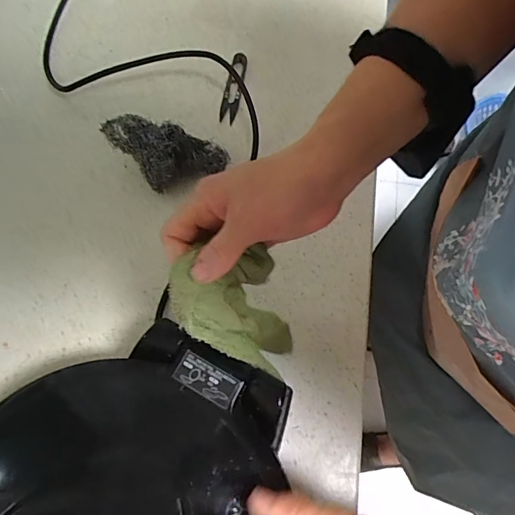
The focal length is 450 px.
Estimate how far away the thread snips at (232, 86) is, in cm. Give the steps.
Edge pixels: (244, 54), (229, 124)
Real size ≈ 8.9 cm
Apparent size = sqrt((244 - 229)^2 + (124 - 54)^2) = 72 px
Distance = focal length * real size / apparent size = 450 * 8.9 / 72 = 55.6 cm
